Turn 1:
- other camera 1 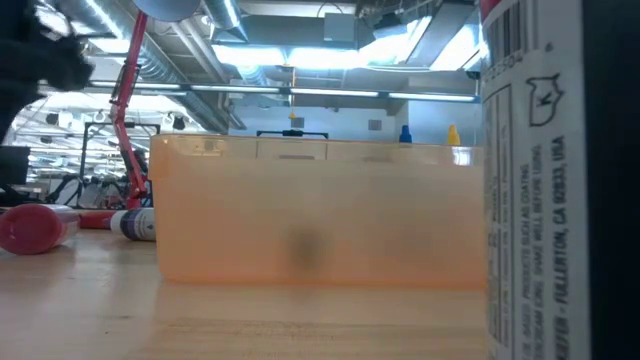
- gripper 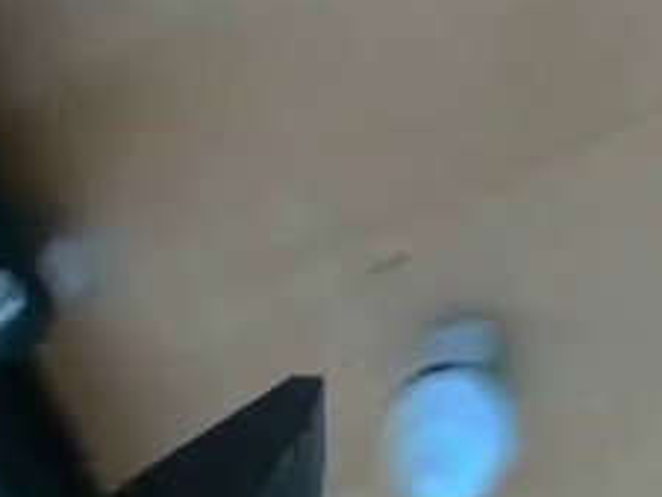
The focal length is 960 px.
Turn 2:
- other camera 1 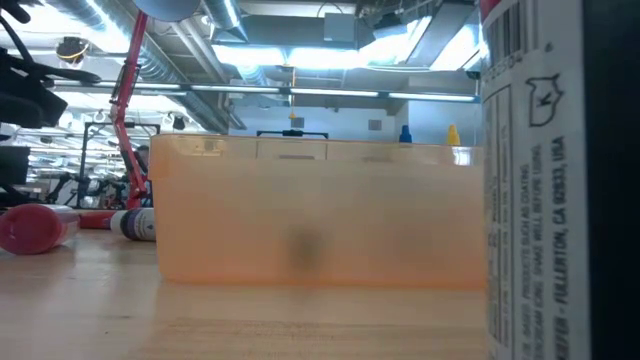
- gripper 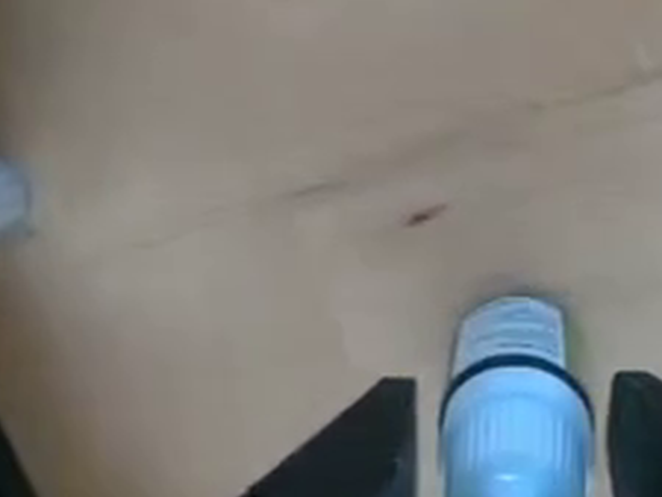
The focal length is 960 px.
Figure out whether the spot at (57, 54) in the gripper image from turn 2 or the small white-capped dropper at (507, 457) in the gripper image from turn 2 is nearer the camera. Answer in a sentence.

I'd say the small white-capped dropper at (507, 457) in the gripper image from turn 2.

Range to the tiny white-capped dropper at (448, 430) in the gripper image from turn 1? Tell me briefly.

About 147 mm from the camera.

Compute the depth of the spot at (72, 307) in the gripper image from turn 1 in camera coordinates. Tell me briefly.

Close to 187 mm.

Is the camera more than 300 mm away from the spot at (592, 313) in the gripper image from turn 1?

No

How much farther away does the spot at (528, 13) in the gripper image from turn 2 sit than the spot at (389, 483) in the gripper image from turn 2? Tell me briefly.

by 43 mm

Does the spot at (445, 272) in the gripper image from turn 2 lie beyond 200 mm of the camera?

No

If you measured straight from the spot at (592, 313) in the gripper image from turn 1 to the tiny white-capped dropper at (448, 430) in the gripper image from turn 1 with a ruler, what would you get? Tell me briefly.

Approximately 41 mm.

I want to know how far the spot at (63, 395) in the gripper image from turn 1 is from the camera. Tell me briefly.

Depth: 191 mm.

